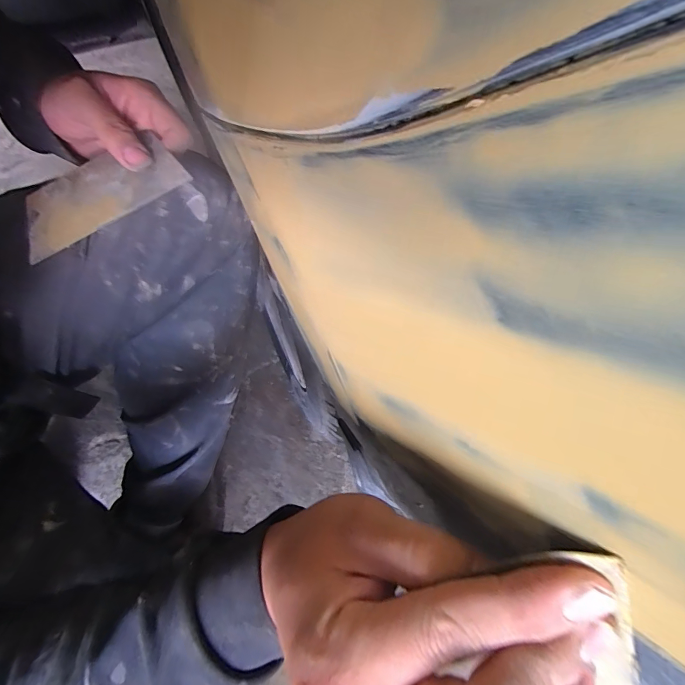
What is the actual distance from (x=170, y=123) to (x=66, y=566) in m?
0.40

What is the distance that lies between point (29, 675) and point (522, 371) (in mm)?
295

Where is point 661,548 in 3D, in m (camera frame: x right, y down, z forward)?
(0.074, 0.048, 0.090)

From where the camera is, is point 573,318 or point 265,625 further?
point 265,625

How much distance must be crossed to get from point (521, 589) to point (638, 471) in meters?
0.06

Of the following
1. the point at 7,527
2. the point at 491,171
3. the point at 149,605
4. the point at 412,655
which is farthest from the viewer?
the point at 7,527

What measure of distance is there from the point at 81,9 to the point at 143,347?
98.9 cm

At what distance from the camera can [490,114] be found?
65 mm

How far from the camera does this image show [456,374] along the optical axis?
12.1 cm

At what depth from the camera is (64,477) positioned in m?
0.43

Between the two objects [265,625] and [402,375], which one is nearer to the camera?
[402,375]

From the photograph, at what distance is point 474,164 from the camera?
2.87 inches

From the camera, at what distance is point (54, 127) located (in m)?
0.31

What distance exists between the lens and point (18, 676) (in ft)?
0.69

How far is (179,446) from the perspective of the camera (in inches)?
18.67

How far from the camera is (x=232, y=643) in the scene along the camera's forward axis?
194 millimetres

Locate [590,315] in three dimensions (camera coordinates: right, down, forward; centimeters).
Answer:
(4.5, -0.5, 7.1)

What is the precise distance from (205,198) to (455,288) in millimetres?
328

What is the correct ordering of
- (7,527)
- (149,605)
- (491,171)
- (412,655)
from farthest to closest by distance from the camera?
(7,527) → (149,605) → (412,655) → (491,171)

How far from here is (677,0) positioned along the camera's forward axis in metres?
0.04

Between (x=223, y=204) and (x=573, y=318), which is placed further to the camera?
(x=223, y=204)

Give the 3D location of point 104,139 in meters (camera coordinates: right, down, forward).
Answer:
(-0.180, -0.154, 0.294)

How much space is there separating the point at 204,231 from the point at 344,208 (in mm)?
290
